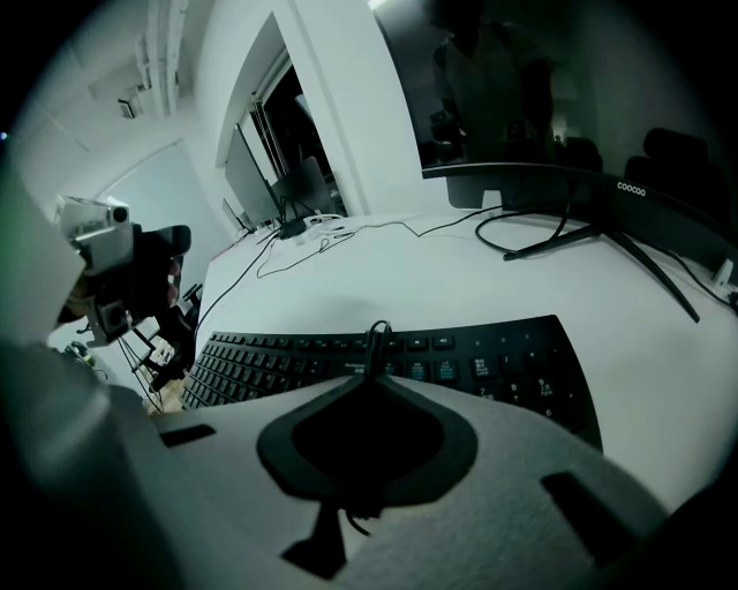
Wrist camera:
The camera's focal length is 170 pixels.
the keyboard at x=462, y=356 depth value (centimetres)	12
the spot at x=338, y=242 distance to camera (centimetres)	43
the spot at x=527, y=290 z distance from camera (centimetres)	16
the spot at x=260, y=248-the spot at x=248, y=182 closer to camera	spot at x=248, y=182
